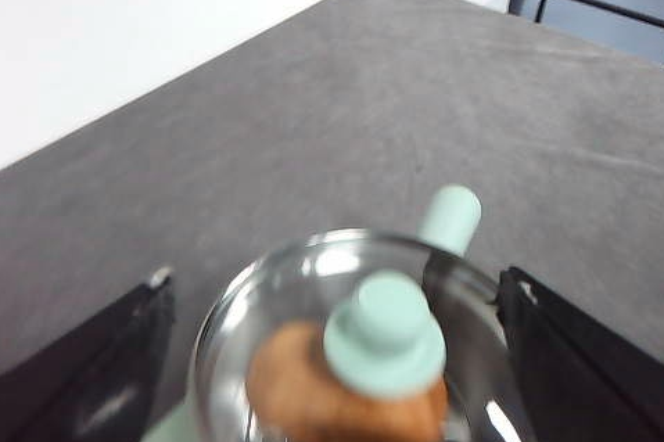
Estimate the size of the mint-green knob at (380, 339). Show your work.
True size ≈ 4.4 cm
Endpoints: (356, 290), (408, 394)
Apparent size = sqrt((408 - 356)^2 + (394 - 290)^2) = 116 px
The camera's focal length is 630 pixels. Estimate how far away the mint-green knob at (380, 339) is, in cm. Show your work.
Depth = focal length * true size / apparent size = 630 * 4.4 / 116 = 23.9 cm
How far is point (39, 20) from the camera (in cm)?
52.9
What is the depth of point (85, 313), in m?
0.445
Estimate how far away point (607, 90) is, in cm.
72.1
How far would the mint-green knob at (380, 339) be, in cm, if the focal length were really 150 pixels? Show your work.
Depth = focal length * true size / apparent size = 150 * 4.4 / 116 = 5.7 cm
